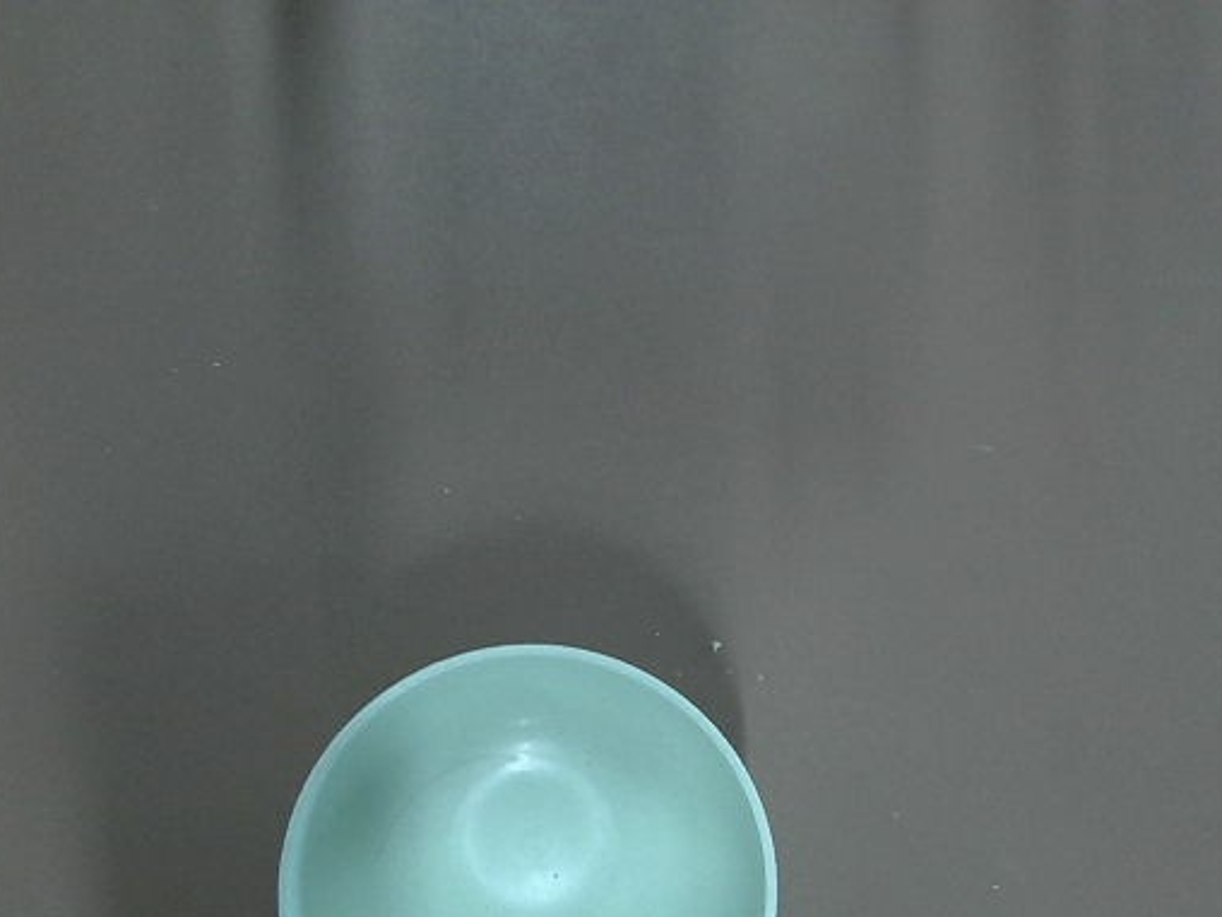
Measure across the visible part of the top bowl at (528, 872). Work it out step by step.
Physical size ≈ 13.5 cm
Edge pixels: (280, 892), (775, 892)
Size in the image = 775 - 280 = 495 px
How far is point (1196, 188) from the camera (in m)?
0.371
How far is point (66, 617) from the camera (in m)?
0.350
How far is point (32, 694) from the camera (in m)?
0.349
